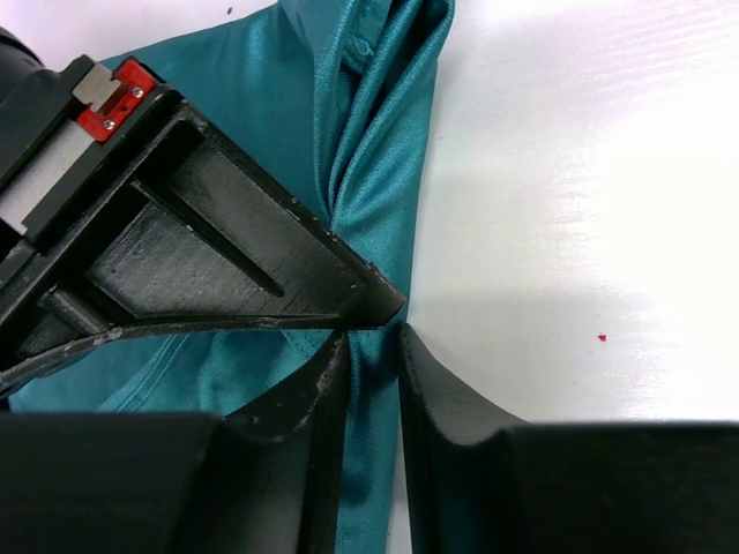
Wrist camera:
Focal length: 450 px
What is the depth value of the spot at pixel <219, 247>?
From the lens, the spot at pixel <219, 247> is about 12.3 cm away.

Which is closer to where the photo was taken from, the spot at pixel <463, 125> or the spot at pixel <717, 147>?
Out of the spot at pixel <463, 125> and the spot at pixel <717, 147>, closest to the camera is the spot at pixel <717, 147>.

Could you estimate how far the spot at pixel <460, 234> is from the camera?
The scene depth at the spot at pixel <460, 234> is 14.6 cm.

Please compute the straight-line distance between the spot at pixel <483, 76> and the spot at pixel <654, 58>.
The spot at pixel <654, 58> lies at a distance from the spot at pixel <483, 76> of about 4.7 cm.

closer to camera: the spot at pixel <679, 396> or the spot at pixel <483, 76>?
Looking at the spot at pixel <679, 396> and the spot at pixel <483, 76>, what sits nearer the lens is the spot at pixel <679, 396>.

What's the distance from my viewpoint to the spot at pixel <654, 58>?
The camera sees the spot at pixel <654, 58> at a depth of 12.2 cm.

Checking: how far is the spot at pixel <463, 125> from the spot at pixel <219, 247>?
A straight line from the spot at pixel <463, 125> to the spot at pixel <219, 247> would be 8.5 cm long.

